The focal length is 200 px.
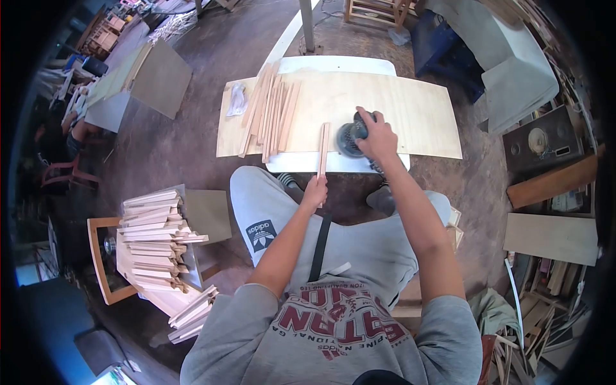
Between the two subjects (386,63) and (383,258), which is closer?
(383,258)

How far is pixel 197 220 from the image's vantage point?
0.989 metres

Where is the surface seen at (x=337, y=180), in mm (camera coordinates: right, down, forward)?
(151, -115, 1063)

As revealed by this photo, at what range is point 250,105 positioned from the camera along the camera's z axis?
64.3 centimetres

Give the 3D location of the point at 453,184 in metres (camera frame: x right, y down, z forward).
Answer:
(0.948, -0.115, 1.044)

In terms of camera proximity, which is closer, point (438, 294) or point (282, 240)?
point (438, 294)

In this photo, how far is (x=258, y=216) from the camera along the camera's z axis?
0.534m

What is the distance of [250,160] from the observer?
113.8 cm

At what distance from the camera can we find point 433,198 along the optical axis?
0.519m

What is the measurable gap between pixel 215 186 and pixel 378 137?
40.47 inches

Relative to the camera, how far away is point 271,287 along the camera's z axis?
15.01 inches

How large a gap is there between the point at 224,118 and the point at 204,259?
90.0 centimetres

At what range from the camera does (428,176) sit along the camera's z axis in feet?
3.410

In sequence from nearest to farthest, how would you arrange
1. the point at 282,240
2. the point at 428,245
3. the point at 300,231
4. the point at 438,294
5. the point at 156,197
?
the point at 438,294, the point at 428,245, the point at 282,240, the point at 300,231, the point at 156,197

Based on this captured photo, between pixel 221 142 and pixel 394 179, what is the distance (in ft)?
1.967

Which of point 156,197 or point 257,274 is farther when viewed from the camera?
point 156,197

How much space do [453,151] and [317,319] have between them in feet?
2.490

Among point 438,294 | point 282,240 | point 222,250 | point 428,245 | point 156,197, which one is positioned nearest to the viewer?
point 438,294

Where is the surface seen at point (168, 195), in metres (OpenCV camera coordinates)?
(-0.537, -0.026, 0.605)

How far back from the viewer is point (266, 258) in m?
0.419

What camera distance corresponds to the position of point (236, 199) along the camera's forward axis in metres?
0.549

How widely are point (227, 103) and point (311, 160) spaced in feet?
1.359

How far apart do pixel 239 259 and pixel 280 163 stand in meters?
0.753
